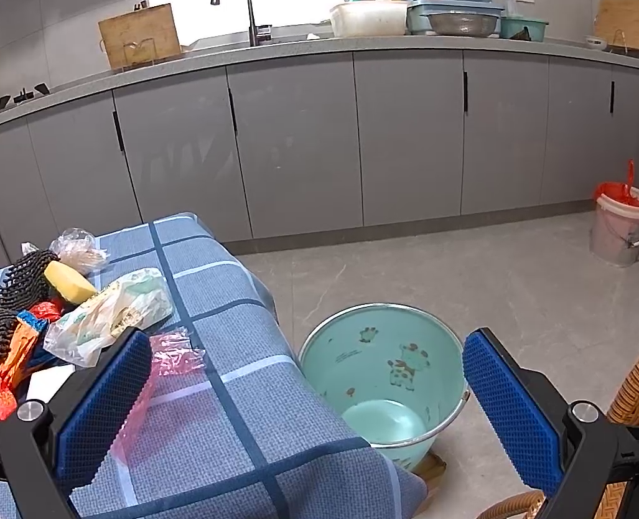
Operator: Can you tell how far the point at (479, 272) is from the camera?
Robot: About 129.7 centimetres from the camera.
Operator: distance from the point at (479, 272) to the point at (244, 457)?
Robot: Looks like 121.1 centimetres.
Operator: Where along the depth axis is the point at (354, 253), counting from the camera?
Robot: It's about 148.0 centimetres away.
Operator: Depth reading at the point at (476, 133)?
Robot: 132.7 centimetres from the camera.
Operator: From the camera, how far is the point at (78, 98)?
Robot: Around 111.6 centimetres.
